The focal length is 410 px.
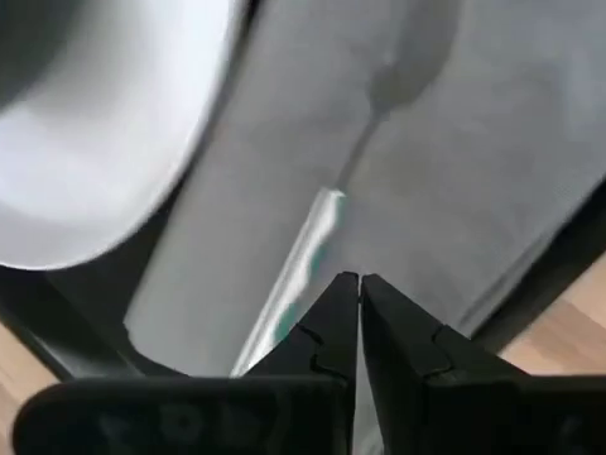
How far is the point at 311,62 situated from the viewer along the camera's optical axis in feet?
0.423

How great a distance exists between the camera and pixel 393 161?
0.414ft

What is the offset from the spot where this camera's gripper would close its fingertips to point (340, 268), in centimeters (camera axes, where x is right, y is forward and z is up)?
(-0.4, 3.1, 0.4)

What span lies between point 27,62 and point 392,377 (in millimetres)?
196

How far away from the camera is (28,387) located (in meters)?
0.267

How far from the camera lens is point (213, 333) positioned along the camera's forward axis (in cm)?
17.1

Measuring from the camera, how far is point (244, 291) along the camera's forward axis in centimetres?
15.8

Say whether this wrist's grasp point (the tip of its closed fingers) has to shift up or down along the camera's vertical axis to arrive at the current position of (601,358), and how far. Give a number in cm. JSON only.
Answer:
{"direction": "down", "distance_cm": 2.2}

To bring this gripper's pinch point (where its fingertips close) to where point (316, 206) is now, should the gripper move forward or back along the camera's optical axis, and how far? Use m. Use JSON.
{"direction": "forward", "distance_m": 0.029}

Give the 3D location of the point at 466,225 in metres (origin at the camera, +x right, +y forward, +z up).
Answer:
(0.050, 0.122, 0.001)

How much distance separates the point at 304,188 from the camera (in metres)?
0.138

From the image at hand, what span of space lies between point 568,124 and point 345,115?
0.063 metres

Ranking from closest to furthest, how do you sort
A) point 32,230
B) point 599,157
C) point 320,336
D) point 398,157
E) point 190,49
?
point 320,336, point 599,157, point 398,157, point 190,49, point 32,230

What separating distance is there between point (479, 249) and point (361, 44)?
0.233ft

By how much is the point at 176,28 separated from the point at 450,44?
97 millimetres

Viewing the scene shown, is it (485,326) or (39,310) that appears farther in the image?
(39,310)

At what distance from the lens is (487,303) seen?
0.124 metres

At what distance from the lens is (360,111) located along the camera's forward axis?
0.127m

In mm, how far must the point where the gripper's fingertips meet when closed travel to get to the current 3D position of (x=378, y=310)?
25

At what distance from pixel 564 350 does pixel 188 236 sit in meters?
0.139

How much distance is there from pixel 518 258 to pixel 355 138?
0.061 meters

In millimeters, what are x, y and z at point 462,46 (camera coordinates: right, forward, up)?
(44, 111, 50)

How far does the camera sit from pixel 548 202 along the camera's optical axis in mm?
110

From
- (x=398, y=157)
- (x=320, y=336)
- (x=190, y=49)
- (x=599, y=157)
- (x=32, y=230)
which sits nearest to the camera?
(x=320, y=336)

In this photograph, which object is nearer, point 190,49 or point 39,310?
point 190,49

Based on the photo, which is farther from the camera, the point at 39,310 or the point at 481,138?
the point at 39,310

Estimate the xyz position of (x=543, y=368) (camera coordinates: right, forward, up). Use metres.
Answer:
(0.078, 0.128, -0.045)
